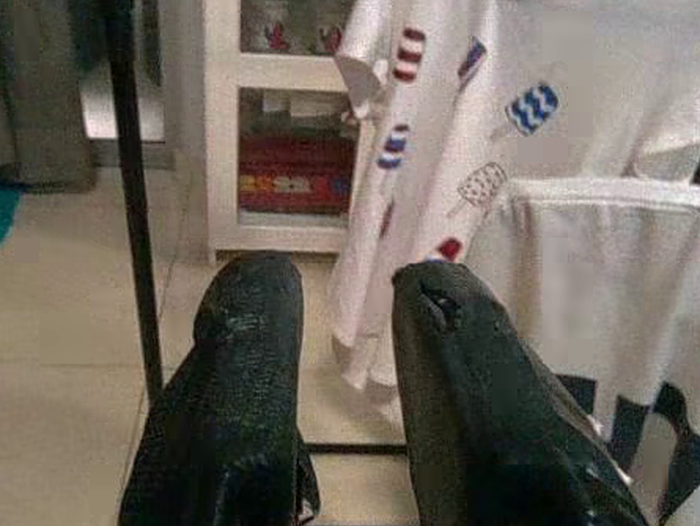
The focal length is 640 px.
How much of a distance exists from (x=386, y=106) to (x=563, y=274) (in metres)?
0.31

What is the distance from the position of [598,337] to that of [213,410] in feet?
1.26

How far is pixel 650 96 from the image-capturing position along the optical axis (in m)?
0.54

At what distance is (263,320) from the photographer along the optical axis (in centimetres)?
7.7

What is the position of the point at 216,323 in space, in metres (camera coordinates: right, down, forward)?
(-0.016, 0.007, 0.075)

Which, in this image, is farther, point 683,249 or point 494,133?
point 494,133

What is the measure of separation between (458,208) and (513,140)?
8.4 cm

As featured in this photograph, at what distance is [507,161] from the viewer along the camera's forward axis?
0.62m

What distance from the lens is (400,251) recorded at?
2.332 ft

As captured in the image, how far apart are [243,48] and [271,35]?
56 mm

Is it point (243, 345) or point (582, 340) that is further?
point (582, 340)

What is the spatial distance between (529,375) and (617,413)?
38.7 cm

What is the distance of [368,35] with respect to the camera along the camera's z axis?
2.012 feet

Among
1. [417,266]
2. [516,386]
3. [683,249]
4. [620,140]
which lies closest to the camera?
[516,386]

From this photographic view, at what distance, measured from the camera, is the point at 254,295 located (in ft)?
0.27

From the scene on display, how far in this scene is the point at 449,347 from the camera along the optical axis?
7.4 centimetres

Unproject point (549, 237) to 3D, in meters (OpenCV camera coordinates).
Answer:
(0.117, -0.015, 0.385)

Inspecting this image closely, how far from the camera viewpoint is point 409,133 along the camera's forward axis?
64.6 cm

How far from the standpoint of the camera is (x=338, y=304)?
0.78 m

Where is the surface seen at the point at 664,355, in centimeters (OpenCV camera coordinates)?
(18.4, 5.4, 38.9)

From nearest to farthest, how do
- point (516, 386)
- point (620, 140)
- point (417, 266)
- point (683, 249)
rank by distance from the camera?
1. point (516, 386)
2. point (417, 266)
3. point (683, 249)
4. point (620, 140)

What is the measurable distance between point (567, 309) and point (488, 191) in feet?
0.81

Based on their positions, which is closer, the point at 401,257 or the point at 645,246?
the point at 645,246
